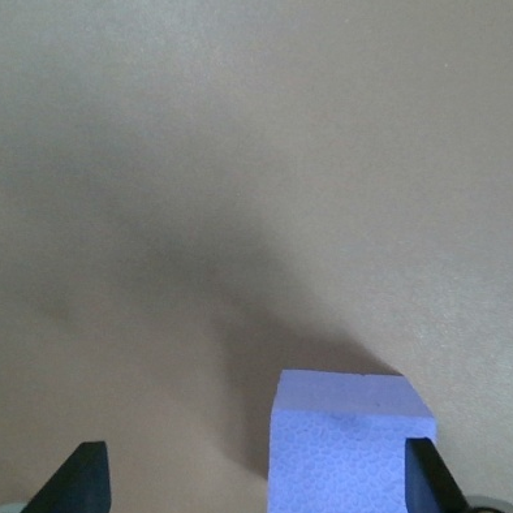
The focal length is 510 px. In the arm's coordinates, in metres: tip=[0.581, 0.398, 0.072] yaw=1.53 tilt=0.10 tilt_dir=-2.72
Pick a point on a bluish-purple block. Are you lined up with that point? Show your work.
Bluish-purple block: at (341, 426)
Spot straight below the gripper: (273, 384)
Error right in the picture ≈ 0.029 m
Error up in the picture ≈ 0.001 m
Picture right, in the arm's axes = (cos(yaw), sin(yaw)) = (cos(1.53), sin(1.53)) = (0.041, 0.999)
Picture up, in the arm's axes = (-sin(yaw), cos(yaw)) = (-0.999, 0.041)
Move = error right × picture right + error up × picture up = 0.029 × (0.041, 0.999) + 0.001 × (-0.999, 0.041) = (0.000, 0.029) m
Goal = tip + move = (0.581, 0.398) + (0.000, 0.029) = (0.581, 0.427) m
Distance to move = √(0.000² + 0.029²) = 0.029 m
Lined up (within 0.02 m)? 0.029 ≥ 0.02, so no
